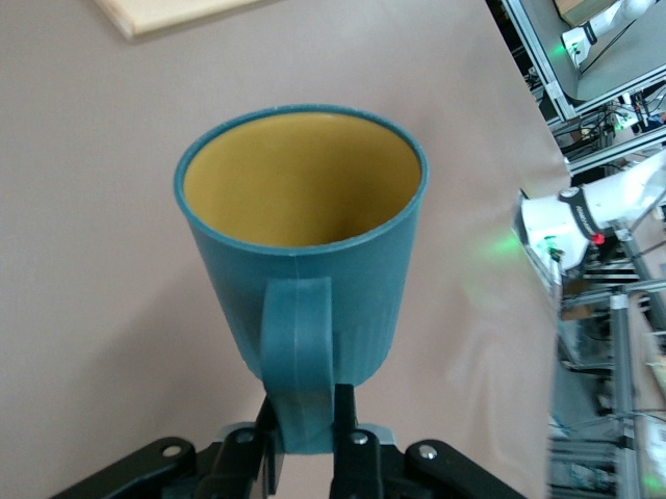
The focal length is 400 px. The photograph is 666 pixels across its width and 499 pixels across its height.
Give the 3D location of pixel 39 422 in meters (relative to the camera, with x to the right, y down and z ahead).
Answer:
(-0.195, 0.111, 0.263)

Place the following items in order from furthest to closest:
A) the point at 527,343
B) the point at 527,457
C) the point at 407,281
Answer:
the point at 527,343 > the point at 527,457 > the point at 407,281

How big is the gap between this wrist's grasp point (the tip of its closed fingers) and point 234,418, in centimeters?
22.3

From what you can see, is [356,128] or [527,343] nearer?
[356,128]

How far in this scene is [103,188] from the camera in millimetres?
332

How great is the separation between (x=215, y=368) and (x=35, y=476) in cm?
13.8

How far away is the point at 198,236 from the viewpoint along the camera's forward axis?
0.380ft

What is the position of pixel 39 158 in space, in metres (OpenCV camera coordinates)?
(-0.227, -0.073, 0.304)

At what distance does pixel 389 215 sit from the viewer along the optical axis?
157mm

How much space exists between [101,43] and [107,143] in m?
0.10

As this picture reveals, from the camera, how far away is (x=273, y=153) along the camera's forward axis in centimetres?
15.8

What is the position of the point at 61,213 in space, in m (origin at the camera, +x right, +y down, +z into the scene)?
(-0.210, -0.031, 0.305)

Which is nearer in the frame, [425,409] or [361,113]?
[361,113]

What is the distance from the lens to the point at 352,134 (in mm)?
153

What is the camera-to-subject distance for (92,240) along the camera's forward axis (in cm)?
31.5

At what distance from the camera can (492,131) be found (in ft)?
3.42

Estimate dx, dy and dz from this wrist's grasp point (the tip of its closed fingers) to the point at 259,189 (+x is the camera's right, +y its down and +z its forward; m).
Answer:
(-0.021, -0.088, 0.000)

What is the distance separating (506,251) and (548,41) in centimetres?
172.0

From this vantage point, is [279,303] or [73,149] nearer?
[279,303]

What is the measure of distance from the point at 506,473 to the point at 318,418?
2.155 feet

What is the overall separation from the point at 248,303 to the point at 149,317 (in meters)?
0.25

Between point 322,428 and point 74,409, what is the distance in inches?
9.46

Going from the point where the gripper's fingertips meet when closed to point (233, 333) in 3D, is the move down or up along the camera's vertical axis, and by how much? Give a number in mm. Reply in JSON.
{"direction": "up", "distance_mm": 33}

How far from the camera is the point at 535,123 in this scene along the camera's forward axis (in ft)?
4.49

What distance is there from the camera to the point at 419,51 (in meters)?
0.86

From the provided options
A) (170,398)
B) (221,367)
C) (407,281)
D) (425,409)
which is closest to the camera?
(170,398)

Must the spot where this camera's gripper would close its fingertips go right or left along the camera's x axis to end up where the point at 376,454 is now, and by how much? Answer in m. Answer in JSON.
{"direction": "right", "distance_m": 0.021}
